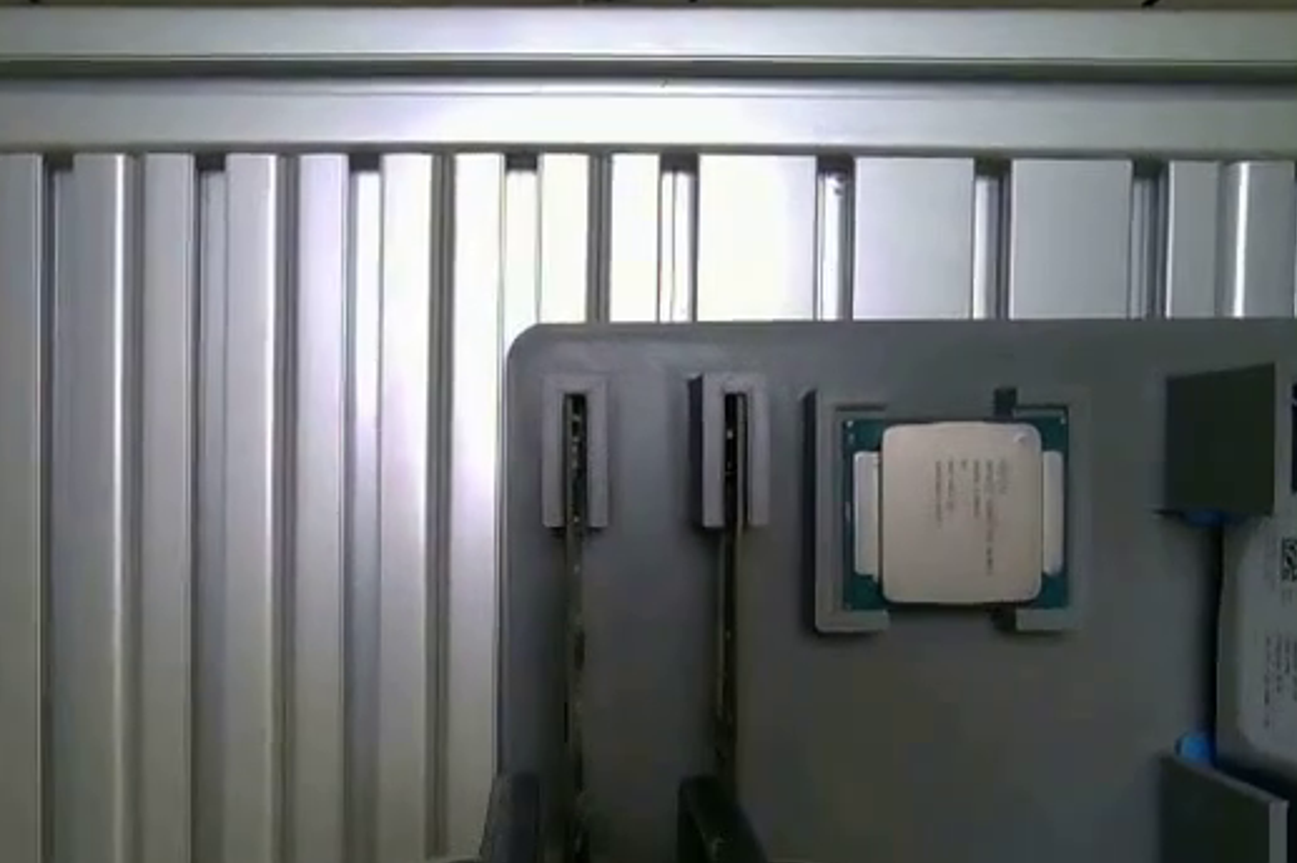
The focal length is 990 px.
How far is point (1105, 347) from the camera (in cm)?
24.1
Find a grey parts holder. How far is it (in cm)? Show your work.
Position in the image: (947, 746)
Endpoints: (502, 684), (1210, 684)
Span in pixels = 1210 - 502 = 708 px
True span ≈ 17.5 cm
Depth = focal length × true span / span in pixels = 990 × 17.5 / 708 = 24.5 cm
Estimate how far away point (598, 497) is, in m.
0.222
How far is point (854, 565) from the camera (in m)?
0.232
